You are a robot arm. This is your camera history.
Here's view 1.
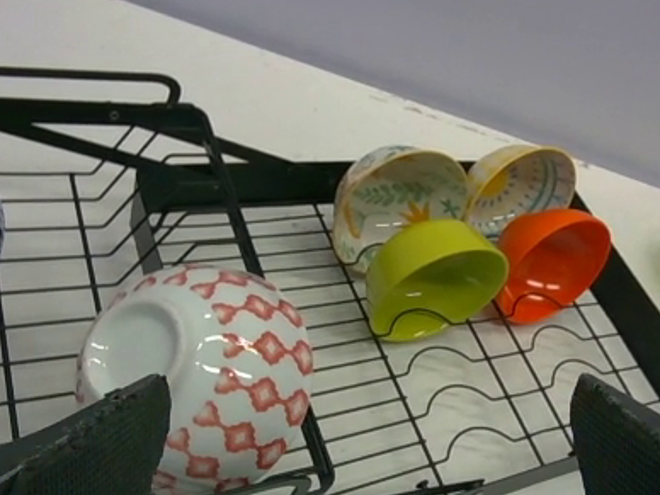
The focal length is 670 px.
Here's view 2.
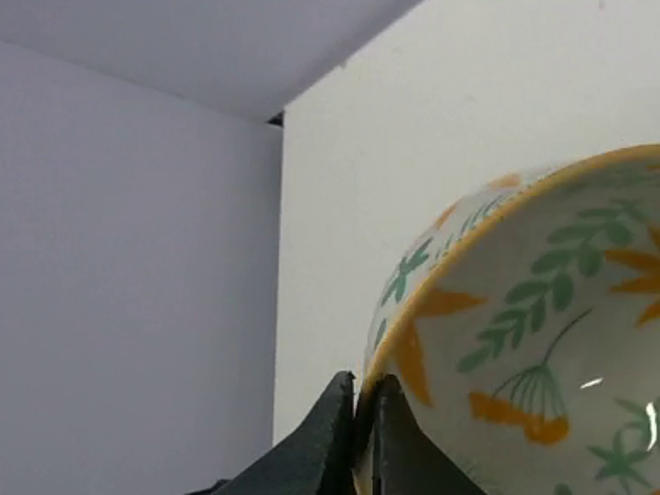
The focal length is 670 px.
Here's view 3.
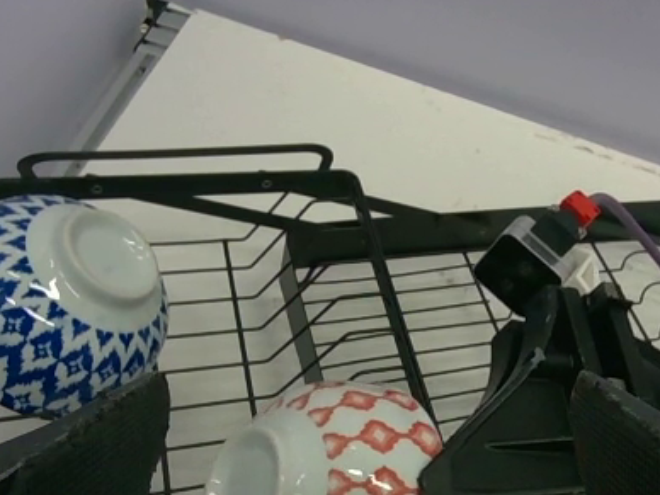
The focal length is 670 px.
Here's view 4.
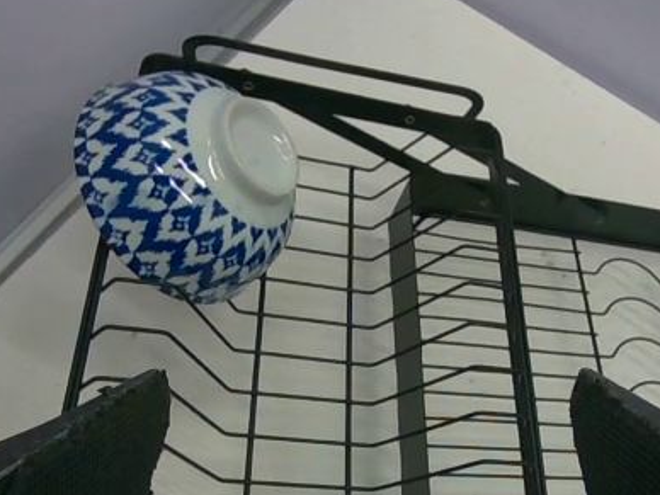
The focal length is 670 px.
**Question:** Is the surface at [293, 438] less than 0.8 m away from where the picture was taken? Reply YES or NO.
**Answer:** YES

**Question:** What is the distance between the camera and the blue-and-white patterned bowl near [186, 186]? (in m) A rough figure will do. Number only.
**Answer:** 0.29

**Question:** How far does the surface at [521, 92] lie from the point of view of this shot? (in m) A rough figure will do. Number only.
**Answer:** 0.62

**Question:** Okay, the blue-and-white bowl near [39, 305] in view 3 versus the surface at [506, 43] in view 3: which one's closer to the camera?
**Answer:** blue-and-white bowl near [39, 305] in view 3

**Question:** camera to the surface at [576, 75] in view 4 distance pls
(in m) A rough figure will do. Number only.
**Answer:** 0.66

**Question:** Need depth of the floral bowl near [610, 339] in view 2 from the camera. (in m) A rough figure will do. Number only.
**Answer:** 0.17

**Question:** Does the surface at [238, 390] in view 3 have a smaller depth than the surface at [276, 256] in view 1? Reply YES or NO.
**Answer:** YES

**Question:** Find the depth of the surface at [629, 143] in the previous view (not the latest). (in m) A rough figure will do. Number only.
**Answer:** 0.69

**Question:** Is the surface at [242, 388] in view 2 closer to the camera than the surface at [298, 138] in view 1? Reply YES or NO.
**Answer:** YES

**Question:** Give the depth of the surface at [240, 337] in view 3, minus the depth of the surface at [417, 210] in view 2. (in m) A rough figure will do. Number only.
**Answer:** 0.06

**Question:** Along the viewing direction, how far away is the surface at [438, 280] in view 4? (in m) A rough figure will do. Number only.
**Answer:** 0.47

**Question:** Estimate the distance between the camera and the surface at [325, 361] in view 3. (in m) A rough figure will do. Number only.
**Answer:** 0.46

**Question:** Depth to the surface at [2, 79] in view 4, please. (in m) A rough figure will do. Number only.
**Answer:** 0.41

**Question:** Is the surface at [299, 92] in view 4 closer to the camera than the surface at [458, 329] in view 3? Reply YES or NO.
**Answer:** YES

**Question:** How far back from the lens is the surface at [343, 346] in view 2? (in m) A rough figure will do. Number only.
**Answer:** 0.45

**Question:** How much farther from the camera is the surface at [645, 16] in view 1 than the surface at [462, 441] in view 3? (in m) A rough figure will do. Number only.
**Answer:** 0.43

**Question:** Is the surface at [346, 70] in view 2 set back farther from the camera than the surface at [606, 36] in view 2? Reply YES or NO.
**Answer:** YES

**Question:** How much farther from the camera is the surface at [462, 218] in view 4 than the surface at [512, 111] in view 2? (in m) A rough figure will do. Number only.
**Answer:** 0.15

